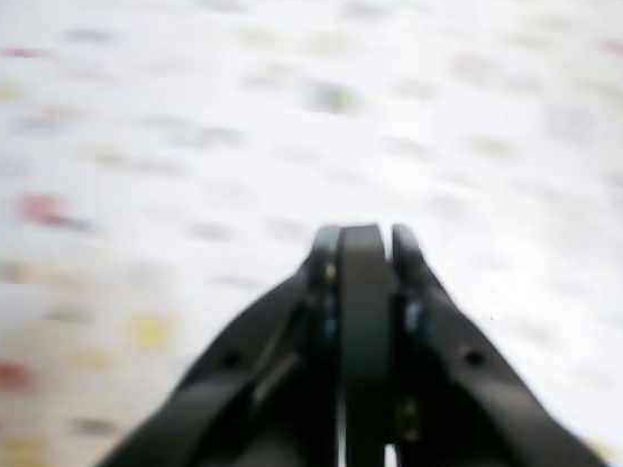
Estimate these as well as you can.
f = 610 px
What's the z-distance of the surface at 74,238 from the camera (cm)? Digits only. 21.9
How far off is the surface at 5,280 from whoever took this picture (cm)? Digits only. 21.5
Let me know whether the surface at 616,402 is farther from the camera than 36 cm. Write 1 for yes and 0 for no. 0
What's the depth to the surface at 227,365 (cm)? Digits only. 8.5
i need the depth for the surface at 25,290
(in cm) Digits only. 21.3
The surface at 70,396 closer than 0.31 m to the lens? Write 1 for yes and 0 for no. 1
